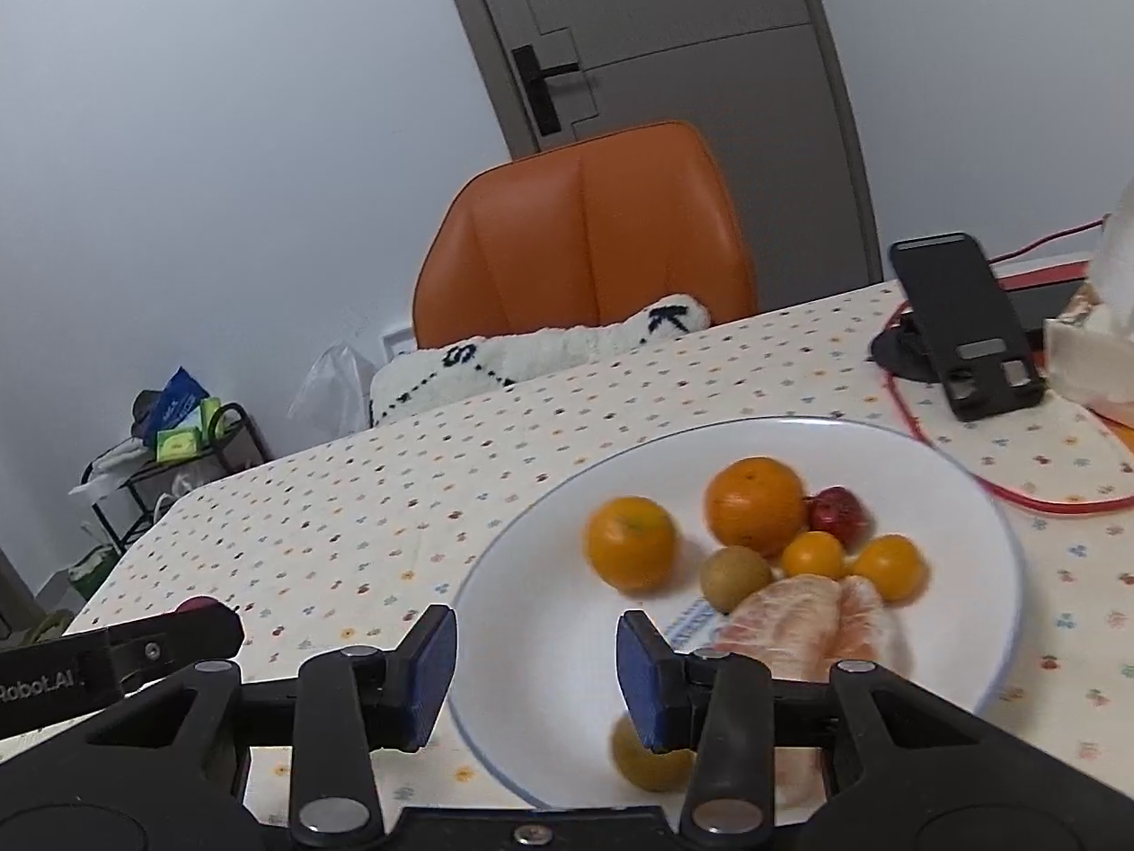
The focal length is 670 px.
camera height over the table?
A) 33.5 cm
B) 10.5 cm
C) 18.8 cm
C) 18.8 cm
